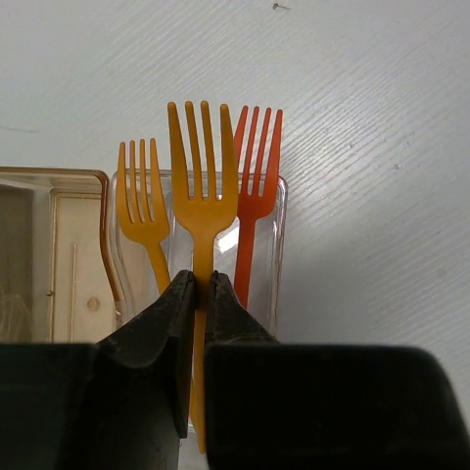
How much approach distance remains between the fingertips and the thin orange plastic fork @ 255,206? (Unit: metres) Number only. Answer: 0.038
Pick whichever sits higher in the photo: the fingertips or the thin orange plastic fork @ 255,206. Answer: the thin orange plastic fork @ 255,206
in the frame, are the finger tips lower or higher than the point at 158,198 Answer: lower
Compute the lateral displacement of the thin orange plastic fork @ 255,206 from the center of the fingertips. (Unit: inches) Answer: right: 0.8
